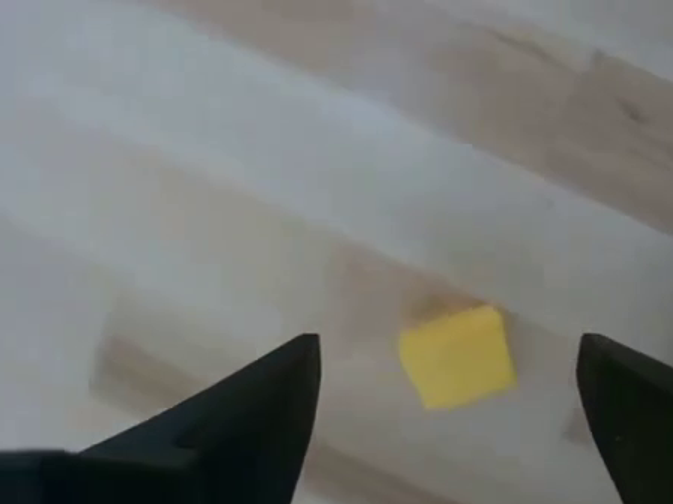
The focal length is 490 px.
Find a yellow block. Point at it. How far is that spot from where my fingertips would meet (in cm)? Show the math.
Where the fingertips would meet: at (452, 357), depth ≈ 10.9 cm
Yellow block: at (454, 357), depth ≈ 15.8 cm
Forward = object depth - fingertip depth = 15.8 - 10.9 = 4.9 cm
Right of the fingertips ≈ 0.6 cm
Down from the fingertips ≈ 0.8 cm
Distance = √(forward² + right² + down²) = √(4.9² + 0.6² + 0.8²) = 5.0 cm
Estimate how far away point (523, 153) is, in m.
0.156
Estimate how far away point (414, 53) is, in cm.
15.3
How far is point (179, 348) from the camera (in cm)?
16.3
